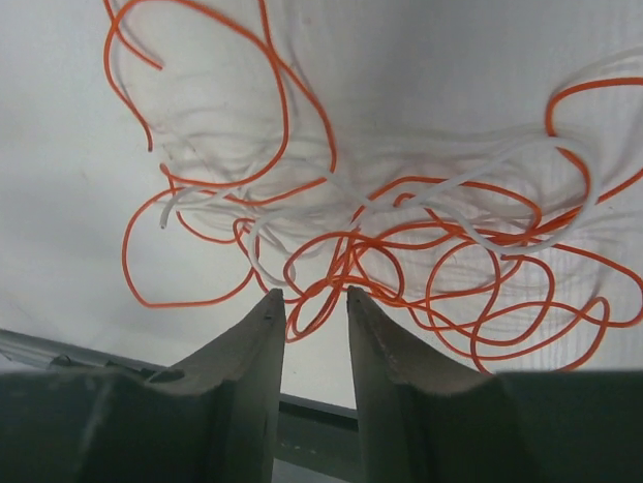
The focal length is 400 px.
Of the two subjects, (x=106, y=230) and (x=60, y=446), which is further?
(x=106, y=230)

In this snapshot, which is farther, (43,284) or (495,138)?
(43,284)

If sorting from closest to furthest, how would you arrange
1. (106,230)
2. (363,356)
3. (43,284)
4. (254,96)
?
1. (363,356)
2. (254,96)
3. (106,230)
4. (43,284)

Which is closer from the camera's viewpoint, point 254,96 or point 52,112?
point 254,96

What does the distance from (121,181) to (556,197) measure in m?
0.21

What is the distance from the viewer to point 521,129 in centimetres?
12.7

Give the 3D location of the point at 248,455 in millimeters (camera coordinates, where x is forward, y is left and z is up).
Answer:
(69, 13, -37)

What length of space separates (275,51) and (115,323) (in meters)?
0.34

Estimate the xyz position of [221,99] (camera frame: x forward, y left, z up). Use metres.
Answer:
(0.161, 0.040, 0.057)

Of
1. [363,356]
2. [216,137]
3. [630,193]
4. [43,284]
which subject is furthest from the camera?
[43,284]

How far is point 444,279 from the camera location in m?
0.18

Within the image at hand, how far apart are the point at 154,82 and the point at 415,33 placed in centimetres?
10.9

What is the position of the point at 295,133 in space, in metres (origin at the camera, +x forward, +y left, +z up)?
(0.159, 0.010, 0.042)

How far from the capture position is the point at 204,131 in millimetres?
176

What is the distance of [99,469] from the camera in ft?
0.10

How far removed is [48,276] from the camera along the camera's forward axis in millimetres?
368

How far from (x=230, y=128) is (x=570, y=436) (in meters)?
0.16

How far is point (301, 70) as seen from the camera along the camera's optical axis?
14.1cm

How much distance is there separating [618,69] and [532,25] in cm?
2.6

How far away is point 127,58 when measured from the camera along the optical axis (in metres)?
0.17

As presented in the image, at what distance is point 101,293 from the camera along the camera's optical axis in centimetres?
34.5

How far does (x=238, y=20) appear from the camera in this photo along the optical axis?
137mm

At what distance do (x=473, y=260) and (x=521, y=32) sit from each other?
0.09 m
